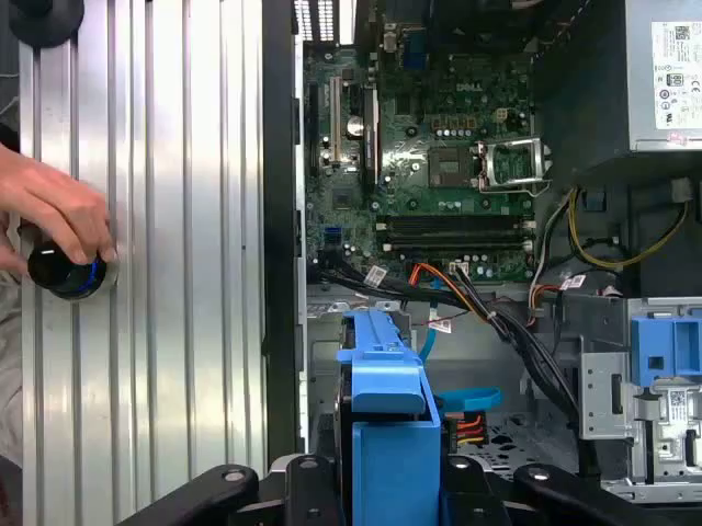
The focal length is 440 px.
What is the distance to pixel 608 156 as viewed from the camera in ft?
1.100

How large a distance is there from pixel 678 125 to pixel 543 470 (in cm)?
31.6

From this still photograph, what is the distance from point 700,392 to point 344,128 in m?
0.369

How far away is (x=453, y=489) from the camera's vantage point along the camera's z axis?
103 mm

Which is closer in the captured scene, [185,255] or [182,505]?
[182,505]

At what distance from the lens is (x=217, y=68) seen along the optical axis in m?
0.467

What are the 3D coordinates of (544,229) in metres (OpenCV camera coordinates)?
(0.207, -0.040, 0.457)

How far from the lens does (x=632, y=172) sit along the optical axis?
377 mm

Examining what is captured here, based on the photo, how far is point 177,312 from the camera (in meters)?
0.462

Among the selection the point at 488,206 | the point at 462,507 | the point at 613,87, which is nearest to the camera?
the point at 462,507

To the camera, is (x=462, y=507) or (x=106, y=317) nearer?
(x=462, y=507)

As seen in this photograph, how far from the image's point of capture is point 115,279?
457 millimetres

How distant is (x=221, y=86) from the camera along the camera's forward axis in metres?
0.466

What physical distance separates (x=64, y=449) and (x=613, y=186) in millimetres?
635

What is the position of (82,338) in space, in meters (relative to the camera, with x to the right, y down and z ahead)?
(-0.281, 0.075, 0.458)

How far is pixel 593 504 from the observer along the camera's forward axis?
9.6 cm

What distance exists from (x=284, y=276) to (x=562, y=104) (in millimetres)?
309

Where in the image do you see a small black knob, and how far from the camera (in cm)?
(69, 273), 41.0 cm
